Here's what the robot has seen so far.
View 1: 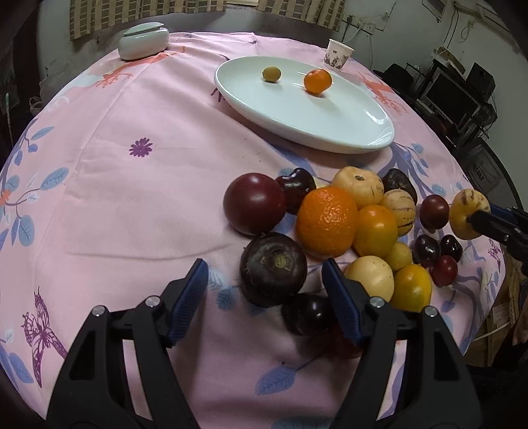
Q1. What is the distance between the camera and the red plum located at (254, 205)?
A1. Approximately 116 mm

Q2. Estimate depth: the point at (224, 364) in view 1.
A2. Approximately 88 mm

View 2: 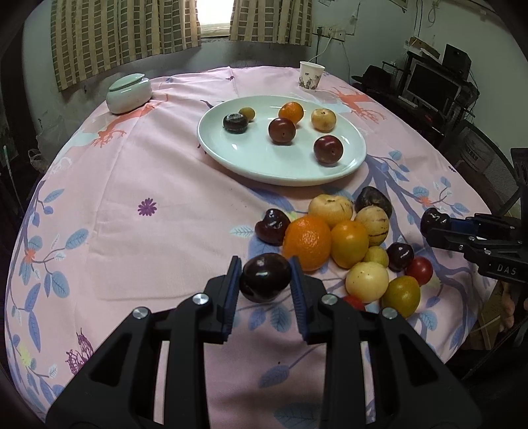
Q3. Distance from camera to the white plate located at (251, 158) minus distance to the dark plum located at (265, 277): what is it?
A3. Approximately 164 mm

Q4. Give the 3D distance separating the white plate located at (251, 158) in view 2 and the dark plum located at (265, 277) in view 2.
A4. Approximately 194 mm

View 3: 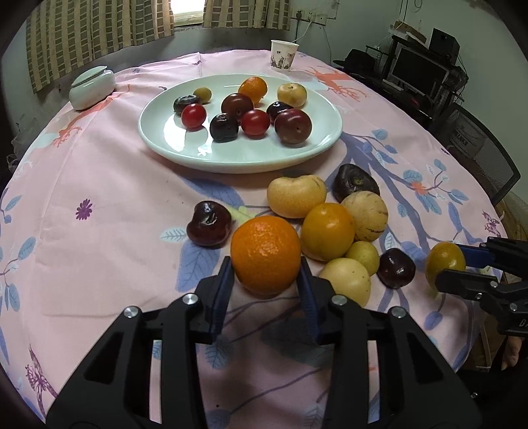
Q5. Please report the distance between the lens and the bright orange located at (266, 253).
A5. Approximately 100 mm

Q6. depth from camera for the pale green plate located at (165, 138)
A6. Approximately 204 mm

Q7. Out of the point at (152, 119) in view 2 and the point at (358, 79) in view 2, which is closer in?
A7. The point at (152, 119) in view 2

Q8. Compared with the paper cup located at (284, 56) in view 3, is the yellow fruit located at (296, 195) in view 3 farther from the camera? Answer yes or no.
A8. No

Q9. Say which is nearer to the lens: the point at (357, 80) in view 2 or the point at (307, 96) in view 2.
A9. The point at (307, 96) in view 2

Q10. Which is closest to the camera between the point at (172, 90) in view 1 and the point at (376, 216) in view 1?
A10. The point at (376, 216) in view 1

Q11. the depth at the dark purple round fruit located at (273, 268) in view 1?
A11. Approximately 107 mm

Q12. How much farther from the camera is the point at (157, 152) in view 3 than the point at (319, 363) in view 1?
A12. 66 mm

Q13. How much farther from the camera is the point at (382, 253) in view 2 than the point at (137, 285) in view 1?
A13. 63 mm

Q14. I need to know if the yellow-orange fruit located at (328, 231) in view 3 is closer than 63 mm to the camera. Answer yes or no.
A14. No

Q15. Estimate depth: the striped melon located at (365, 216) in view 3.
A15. Approximately 130 mm

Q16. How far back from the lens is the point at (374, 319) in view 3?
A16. Approximately 68 mm

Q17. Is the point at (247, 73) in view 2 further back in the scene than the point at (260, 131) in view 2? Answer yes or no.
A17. Yes

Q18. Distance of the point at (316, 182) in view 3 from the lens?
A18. Approximately 145 mm

